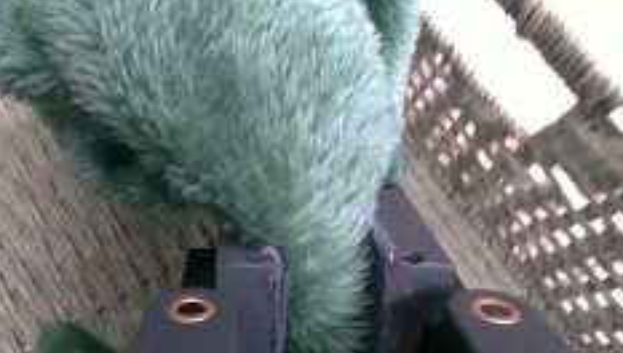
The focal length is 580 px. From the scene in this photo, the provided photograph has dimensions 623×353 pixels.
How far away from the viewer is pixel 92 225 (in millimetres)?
242

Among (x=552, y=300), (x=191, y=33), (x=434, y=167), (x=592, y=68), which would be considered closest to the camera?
(x=191, y=33)

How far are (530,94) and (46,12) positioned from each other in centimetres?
27.0

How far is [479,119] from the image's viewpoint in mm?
230

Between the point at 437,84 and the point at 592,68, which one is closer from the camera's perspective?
the point at 592,68

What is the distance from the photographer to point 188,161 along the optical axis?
82mm

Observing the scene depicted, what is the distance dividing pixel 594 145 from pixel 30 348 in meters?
0.22

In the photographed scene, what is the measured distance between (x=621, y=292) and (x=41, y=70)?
0.21m

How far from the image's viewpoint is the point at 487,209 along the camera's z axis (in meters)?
0.26

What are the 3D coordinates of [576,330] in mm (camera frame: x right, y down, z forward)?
(110, 64, 253)

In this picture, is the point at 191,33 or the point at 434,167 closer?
the point at 191,33

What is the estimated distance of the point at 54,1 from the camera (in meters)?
0.08

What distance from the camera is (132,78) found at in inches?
3.13

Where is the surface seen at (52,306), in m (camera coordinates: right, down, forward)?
(-0.107, 0.053, 0.229)

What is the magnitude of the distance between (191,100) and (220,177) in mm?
12

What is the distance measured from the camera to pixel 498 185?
242 mm

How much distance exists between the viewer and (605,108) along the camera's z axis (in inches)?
7.04

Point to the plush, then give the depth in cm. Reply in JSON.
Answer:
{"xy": [225, 62], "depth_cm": 7.9}
